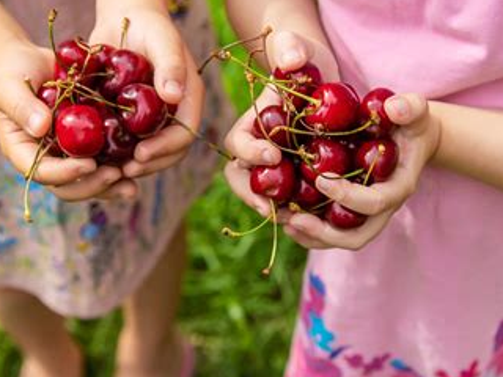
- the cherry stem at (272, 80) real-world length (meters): 0.048
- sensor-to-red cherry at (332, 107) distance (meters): 0.623
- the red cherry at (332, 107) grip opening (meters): 0.024
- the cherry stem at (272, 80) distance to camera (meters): 0.635
